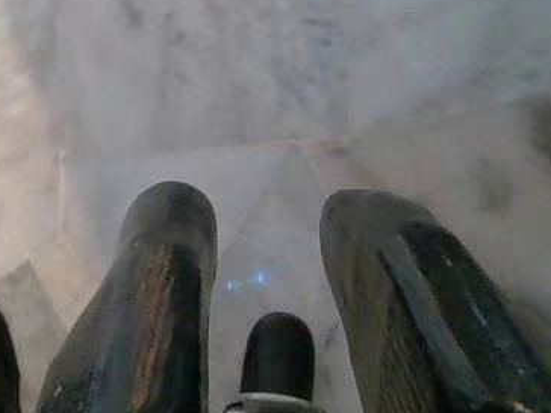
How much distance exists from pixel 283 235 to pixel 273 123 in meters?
0.119

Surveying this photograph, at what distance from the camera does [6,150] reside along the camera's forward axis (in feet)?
2.167

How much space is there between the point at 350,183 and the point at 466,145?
4.84 inches

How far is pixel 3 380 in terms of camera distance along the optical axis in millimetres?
634

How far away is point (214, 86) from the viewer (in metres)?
0.657

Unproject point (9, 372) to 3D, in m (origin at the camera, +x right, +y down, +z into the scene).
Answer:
(-0.289, 0.182, 0.641)

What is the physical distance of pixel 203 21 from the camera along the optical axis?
2.161ft

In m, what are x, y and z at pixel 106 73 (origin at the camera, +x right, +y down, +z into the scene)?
(-0.189, -0.149, 0.660)

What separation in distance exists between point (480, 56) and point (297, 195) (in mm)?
235

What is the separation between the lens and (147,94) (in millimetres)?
659

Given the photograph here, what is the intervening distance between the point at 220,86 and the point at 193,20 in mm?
81

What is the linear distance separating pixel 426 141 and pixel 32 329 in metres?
0.468

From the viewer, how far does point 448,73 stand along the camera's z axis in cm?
64.8

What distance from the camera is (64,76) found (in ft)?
2.170

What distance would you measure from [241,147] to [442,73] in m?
0.221

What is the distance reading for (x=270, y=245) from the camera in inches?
25.64

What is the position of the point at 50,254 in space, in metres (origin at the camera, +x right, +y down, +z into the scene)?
(-0.250, 0.055, 0.656)

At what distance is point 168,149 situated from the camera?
2.154ft
